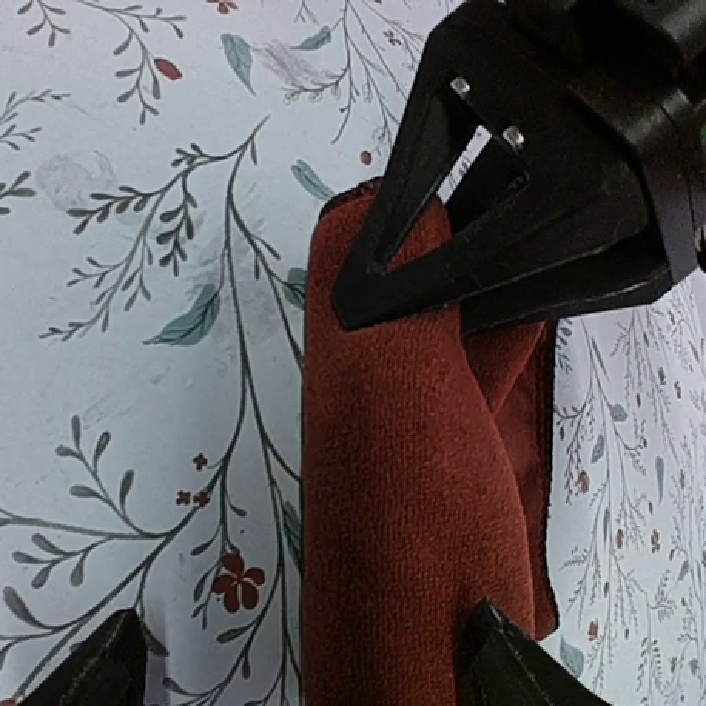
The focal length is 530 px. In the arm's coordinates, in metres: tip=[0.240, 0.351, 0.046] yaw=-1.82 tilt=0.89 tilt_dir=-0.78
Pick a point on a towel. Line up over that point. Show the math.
Towel: pixel (426, 453)
Where the gripper would land: (223, 608)
Offset right in the image ≈ 0.026 m
Offset up in the image ≈ 0.036 m
Image right, in the arm's axes = (cos(yaw), sin(yaw)) = (cos(-1.82), sin(-1.82)) = (-0.247, -0.969)
Image up, in the arm's axes = (-sin(yaw), cos(yaw)) = (0.969, -0.247)
Move = offset right * image right + offset up * image up = 0.026 * (-0.247, -0.969) + 0.036 * (0.969, -0.247) = (0.028, -0.034) m
New position = tip + move = (0.240, 0.351) + (0.028, -0.034) = (0.268, 0.317) m
Distance to move = sqrt(0.028^2 + (-0.034)^2) = 0.044 m
Lined up before the move (within 0.02 m)? 0.044 >= 0.02, so no
